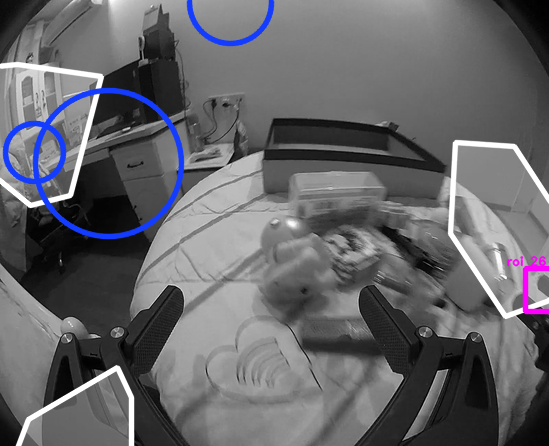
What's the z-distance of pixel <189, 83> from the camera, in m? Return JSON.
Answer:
{"answer_m": 1.073}
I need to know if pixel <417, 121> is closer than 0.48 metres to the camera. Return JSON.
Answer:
{"answer": false}
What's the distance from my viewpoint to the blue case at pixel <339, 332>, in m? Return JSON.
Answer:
{"answer_m": 0.105}
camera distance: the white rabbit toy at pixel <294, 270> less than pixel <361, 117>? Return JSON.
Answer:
{"answer": true}
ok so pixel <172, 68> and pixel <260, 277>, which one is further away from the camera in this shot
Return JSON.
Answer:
{"answer": "pixel <172, 68>"}
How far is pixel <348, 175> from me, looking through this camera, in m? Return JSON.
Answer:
{"answer_m": 0.191}
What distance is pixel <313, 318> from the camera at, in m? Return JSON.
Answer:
{"answer_m": 0.117}
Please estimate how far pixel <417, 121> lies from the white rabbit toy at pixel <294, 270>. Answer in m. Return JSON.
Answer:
{"answer_m": 1.650}
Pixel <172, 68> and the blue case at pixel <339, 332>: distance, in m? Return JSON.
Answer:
{"answer_m": 1.389}
